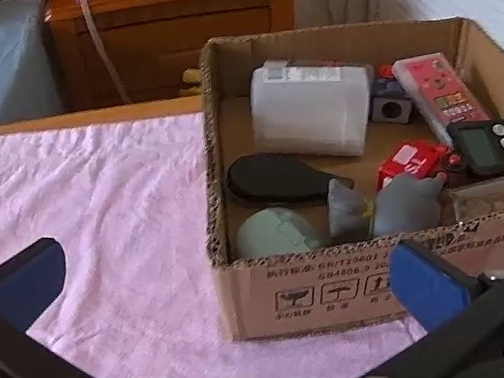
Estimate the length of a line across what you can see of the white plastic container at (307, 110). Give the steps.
Physical size ≈ 8.3 cm
Edges: (251, 105), (368, 112)
Size in pixels = sqrt((368 - 251)^2 + (112 - 105)^2) = 117 px
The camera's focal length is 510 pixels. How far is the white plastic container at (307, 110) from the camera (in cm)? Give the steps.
Distance = focal length * physical size / size in pixels = 510 * 8.3 / 117 = 36.2 cm
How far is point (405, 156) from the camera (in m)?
0.324
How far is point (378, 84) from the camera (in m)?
0.405
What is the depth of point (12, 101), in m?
0.714
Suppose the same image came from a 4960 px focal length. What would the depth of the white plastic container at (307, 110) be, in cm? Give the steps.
Distance = focal length * physical size / size in pixels = 4960 * 8.3 / 117 = 351.9 cm
